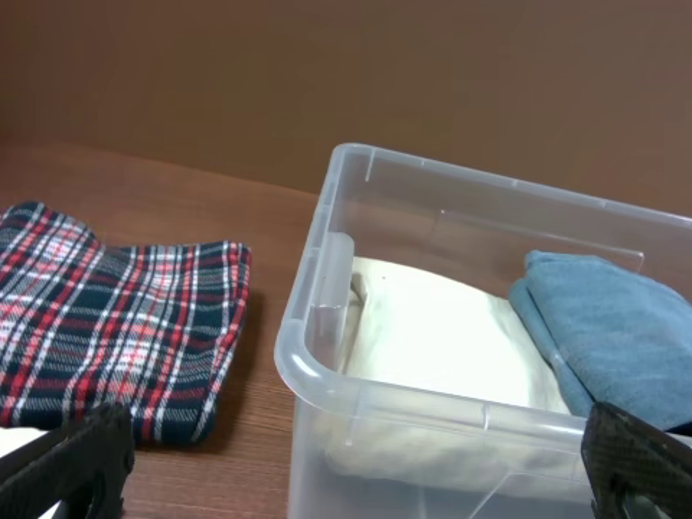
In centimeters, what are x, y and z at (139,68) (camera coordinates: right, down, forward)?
(-24.3, -22.5, 55.7)

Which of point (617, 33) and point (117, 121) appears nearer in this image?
point (617, 33)

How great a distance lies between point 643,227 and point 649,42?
248 mm

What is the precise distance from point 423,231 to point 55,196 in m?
0.376

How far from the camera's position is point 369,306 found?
29.9cm

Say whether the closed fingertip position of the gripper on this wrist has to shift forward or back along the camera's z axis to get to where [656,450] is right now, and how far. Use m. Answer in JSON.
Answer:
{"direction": "back", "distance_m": 0.024}

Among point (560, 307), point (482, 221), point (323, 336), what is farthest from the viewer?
point (482, 221)

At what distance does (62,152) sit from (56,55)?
111mm

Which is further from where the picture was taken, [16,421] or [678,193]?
[678,193]

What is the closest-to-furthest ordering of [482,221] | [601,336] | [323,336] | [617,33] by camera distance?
[323,336]
[601,336]
[482,221]
[617,33]

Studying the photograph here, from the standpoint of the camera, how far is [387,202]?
0.396 m

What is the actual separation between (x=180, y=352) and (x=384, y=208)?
20.0 cm

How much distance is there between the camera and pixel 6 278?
0.295 meters

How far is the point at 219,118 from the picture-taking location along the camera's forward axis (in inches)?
22.83

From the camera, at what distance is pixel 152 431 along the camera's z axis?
0.859 feet

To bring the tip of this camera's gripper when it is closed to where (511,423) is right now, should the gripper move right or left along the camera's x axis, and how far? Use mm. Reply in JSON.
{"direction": "right", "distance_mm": 54}

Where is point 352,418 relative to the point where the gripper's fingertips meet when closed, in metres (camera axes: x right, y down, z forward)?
(0.000, 0.020, 0.064)

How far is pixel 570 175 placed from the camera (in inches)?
22.91

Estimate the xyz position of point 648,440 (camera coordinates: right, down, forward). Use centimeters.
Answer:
(4.9, 2.9, 7.4)

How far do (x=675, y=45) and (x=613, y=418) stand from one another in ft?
1.915

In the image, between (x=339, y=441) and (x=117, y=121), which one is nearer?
(x=339, y=441)

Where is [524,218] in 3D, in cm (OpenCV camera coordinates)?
(15.3, -3.5, 39.7)

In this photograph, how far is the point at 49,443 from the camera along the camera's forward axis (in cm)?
7.5

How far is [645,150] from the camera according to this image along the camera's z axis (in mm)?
559

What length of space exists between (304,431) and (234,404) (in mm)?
135

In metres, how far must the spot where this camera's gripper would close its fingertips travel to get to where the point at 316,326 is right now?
0.107

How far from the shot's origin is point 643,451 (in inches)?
2.89
